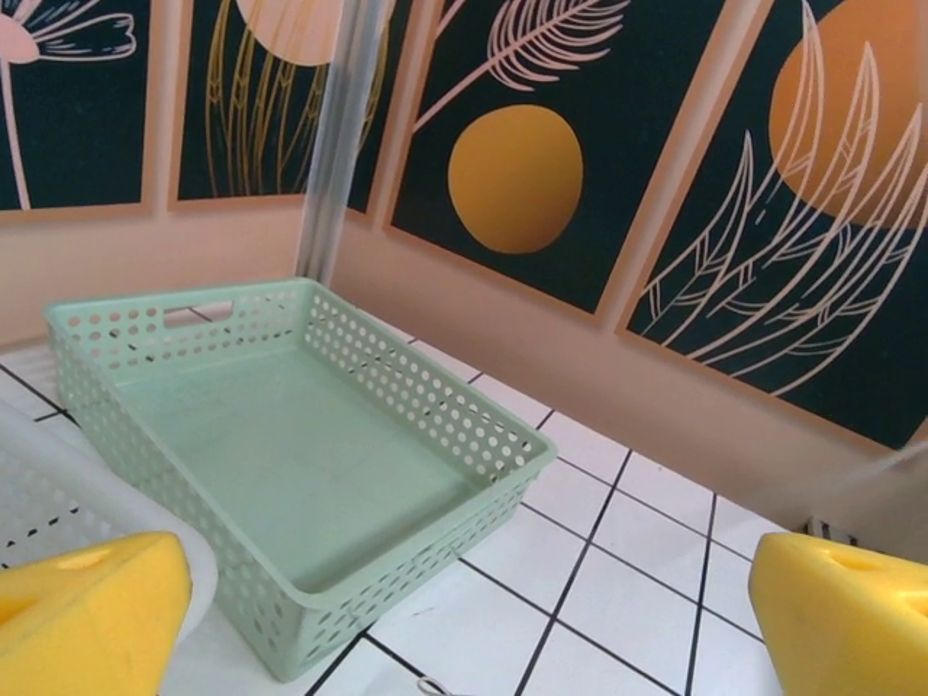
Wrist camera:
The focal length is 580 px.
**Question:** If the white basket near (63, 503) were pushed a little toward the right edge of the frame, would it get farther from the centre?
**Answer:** No

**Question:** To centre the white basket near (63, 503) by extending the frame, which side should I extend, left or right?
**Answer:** Left

